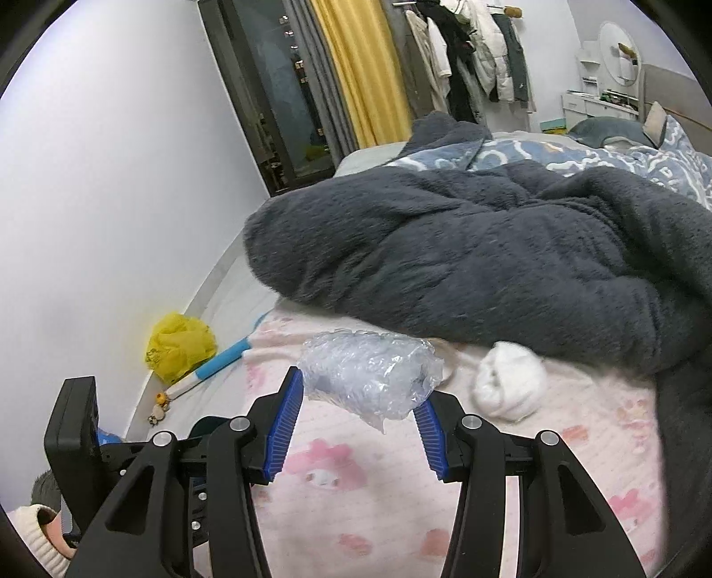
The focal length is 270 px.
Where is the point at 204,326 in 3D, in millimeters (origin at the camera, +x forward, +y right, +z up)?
(1096, -676, -116)

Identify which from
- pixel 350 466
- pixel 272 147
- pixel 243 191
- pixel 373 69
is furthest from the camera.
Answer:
pixel 272 147

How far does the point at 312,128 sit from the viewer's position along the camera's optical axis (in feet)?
6.723

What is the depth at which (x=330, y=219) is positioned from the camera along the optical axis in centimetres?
28.4

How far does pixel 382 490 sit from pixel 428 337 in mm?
157

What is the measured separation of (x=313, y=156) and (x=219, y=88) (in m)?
1.072

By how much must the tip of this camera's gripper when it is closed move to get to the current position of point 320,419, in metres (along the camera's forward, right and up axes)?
(0.111, -0.034, -0.076)

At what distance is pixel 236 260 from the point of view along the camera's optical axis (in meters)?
1.659

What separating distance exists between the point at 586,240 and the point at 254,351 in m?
0.423

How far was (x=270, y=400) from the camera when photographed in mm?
92

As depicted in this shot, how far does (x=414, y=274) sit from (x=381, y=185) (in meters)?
0.123

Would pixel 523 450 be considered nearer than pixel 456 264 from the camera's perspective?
Yes

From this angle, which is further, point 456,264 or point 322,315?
point 322,315

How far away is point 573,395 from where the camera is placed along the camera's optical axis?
0.185 metres

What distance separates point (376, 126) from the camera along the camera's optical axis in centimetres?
158.9

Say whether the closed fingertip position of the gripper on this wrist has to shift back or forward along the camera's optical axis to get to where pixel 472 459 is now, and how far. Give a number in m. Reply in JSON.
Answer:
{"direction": "back", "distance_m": 0.069}

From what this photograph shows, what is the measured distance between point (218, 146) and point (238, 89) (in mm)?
669

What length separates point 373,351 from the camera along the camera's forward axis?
10.0cm

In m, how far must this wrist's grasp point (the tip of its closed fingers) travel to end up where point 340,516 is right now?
0.138

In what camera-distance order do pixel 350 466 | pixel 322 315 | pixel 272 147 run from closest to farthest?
1. pixel 350 466
2. pixel 322 315
3. pixel 272 147

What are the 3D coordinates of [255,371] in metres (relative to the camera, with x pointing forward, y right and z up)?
(0.330, -0.130, -0.092)

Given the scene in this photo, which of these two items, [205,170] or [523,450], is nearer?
[523,450]

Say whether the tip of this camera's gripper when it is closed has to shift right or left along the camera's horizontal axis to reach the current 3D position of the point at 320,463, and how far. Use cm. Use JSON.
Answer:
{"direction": "left", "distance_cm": 3.1}

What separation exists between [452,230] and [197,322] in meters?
1.160

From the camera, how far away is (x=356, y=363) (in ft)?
0.316

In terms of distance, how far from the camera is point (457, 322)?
24.9cm

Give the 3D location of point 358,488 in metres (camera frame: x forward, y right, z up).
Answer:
(0.182, 0.003, -0.150)
